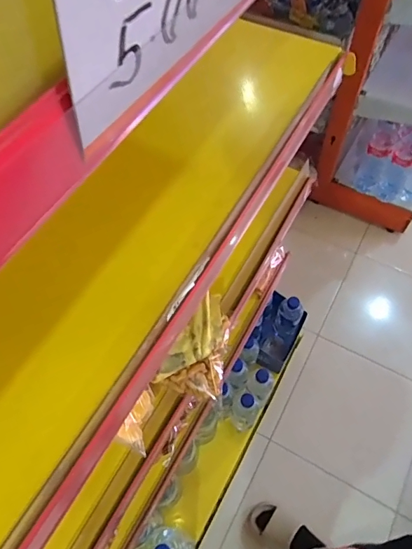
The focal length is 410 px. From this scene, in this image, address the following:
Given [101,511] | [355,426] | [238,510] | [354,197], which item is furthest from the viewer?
[354,197]

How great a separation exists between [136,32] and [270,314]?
111.4 cm

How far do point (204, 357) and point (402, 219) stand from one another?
1470 mm

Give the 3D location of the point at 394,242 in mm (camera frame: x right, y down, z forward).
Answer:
(798, -135, 1759)

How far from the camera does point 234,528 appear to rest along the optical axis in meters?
1.181

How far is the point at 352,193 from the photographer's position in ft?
5.642

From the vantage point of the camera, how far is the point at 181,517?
1.061 metres

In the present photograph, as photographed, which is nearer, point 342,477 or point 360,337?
point 342,477

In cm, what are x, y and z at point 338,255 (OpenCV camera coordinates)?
(57.0, -8.3, 178.1)

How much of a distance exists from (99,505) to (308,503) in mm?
938

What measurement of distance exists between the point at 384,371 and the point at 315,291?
1.571 ft

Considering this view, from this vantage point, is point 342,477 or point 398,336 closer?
point 342,477

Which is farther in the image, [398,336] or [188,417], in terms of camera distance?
[398,336]

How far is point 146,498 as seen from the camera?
0.727 meters

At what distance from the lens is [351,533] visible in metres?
1.203

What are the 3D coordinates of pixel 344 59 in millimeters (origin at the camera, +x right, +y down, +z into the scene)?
(192, -297, 574)

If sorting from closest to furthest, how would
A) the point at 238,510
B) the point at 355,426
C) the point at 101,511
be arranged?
1. the point at 101,511
2. the point at 238,510
3. the point at 355,426

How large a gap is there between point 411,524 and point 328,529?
0.246m

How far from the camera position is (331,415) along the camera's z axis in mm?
1374

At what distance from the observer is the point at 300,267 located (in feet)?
5.941

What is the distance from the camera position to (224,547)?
1167 millimetres

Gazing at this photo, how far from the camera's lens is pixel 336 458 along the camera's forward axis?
1.314 meters

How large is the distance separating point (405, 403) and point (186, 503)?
2.587 feet
